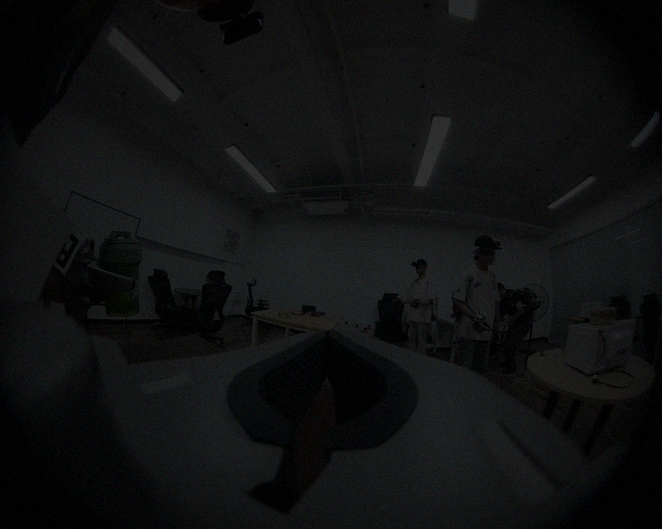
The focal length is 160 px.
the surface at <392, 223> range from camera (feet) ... 11
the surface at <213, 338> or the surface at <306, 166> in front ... surface at <213, 338>
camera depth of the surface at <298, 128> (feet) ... 7
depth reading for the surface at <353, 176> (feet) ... 10
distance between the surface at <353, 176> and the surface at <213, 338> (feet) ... 13
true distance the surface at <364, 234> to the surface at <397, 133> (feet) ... 7
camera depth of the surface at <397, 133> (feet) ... 7
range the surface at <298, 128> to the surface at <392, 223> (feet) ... 9
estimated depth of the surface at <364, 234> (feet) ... 11
